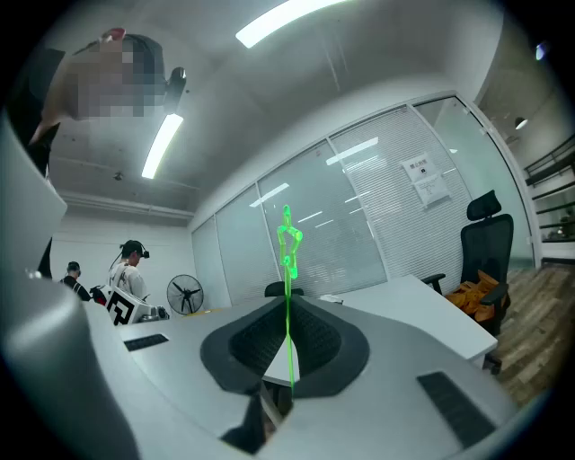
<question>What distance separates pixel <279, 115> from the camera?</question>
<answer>173.2 cm</answer>
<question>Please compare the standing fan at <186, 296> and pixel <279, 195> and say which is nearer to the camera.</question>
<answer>pixel <279, 195></answer>
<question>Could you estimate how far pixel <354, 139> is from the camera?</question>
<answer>122.3 cm</answer>
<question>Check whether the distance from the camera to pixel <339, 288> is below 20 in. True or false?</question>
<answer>false</answer>
